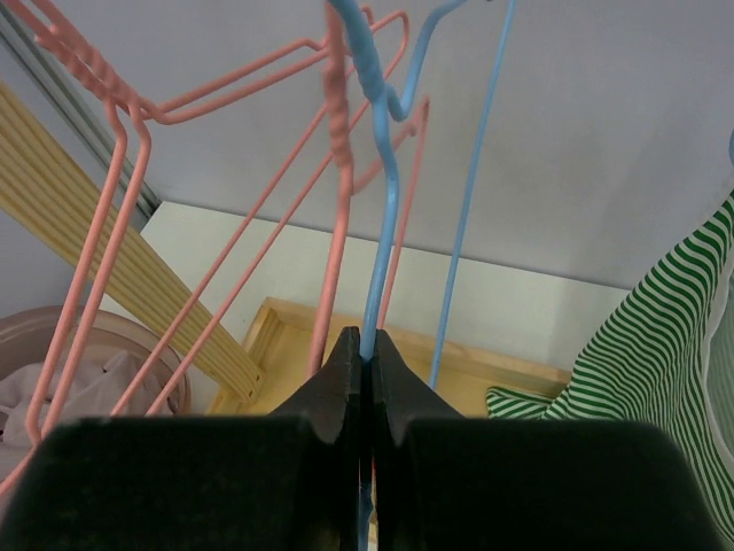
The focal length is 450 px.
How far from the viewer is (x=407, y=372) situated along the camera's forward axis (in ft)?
0.34

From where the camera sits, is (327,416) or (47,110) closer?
(327,416)

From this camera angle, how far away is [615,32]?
369mm

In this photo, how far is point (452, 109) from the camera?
1.569 ft

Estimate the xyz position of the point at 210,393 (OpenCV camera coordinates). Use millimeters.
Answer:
(-210, 147, 584)

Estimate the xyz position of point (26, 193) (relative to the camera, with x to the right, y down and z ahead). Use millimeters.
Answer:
(-196, -49, 252)

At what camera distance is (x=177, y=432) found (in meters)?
0.03

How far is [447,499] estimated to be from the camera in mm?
30

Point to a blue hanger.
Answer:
[392, 203]

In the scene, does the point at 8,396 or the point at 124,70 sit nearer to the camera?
the point at 8,396

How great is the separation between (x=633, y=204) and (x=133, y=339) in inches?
24.47

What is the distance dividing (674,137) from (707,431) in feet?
0.97

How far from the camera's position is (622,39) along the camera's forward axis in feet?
1.22

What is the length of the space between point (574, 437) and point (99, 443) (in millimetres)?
35

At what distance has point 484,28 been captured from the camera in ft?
1.30

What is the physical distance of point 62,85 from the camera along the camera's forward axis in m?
0.62

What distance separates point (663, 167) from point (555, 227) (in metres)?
0.14

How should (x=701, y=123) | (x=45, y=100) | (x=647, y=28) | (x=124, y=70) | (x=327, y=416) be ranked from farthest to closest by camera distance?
(x=45, y=100) > (x=124, y=70) > (x=701, y=123) > (x=647, y=28) > (x=327, y=416)
